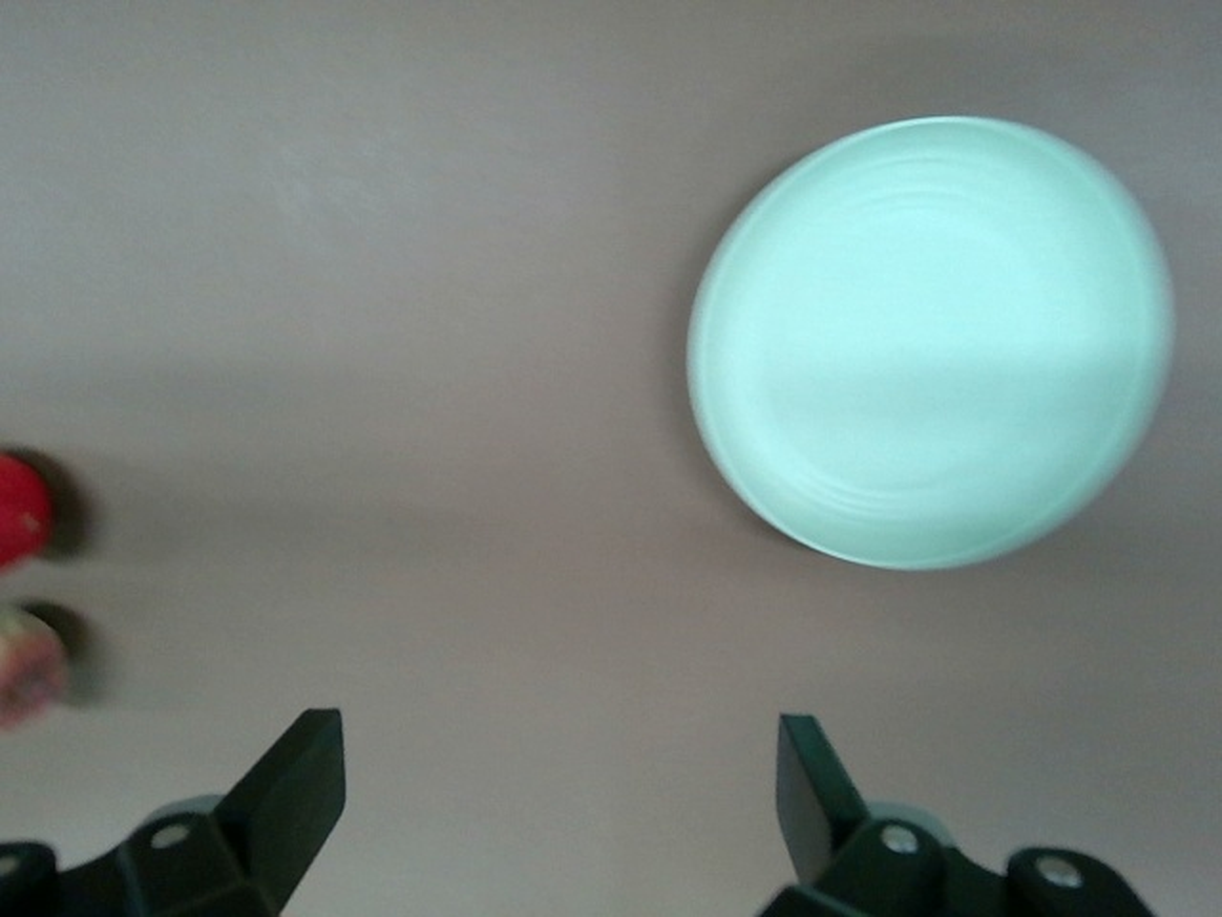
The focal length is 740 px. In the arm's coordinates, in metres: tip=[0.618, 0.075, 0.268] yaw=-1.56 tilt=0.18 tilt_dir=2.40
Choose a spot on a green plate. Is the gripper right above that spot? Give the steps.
Green plate: pixel (930, 342)
Spot straight below the gripper: (648, 452)
Offset right in the image ≈ 0.149 m
Offset up in the image ≈ 0.062 m
Image right, in the arm's axes = (cos(yaw), sin(yaw)) = (cos(-1.56), sin(-1.56)) = (0.011, -1.000)
Image up, in the arm's axes = (-sin(yaw), cos(yaw)) = (1.000, 0.011)
Move = offset right × image right + offset up × image up = 0.149 × (0.011, -1.000) + 0.062 × (1.000, 0.011) = (0.064, -0.148) m
Target = tip + move = (0.618, 0.075) + (0.064, -0.148) = (0.682, -0.073) m
Length of the move = √(0.064² + (-0.148)²) = 0.161 m
Lined up (within 0.02 m)? 0.161 ≥ 0.02, so no
